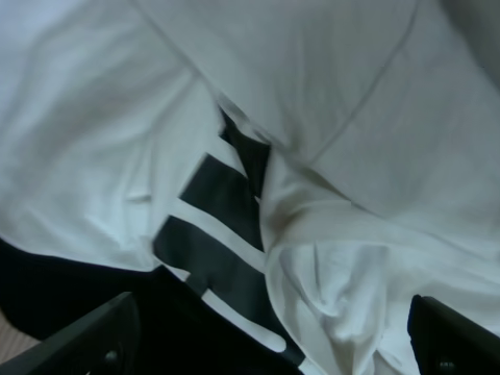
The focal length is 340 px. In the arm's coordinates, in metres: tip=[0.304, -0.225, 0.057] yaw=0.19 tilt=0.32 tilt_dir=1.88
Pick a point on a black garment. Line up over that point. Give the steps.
Black garment: pixel (47, 290)
Where the gripper would land: (286, 249)
Offset right in the picture ~ -0.117 m
Offset up in the picture ~ -0.023 m
Picture right, in the arm's axes = (cos(yaw), sin(yaw)) = (cos(0.19), sin(0.19)) = (0.982, 0.189)
Picture up, in the arm's axes = (-sin(yaw), cos(yaw)) = (-0.189, 0.982)
Move = offset right * picture right + offset up * picture up = -0.117 * (0.982, 0.189) + (-0.023) * (-0.189, 0.982) = (-0.111, -0.045) m
Goal = tip + move = (0.304, -0.225) + (-0.111, -0.045) = (0.193, -0.270) m
Distance to move = sqrt((-0.111)**2 + (-0.045)**2) = 0.120 m
Already lined up (within 0.02 m)? 0.120 >= 0.02, so no
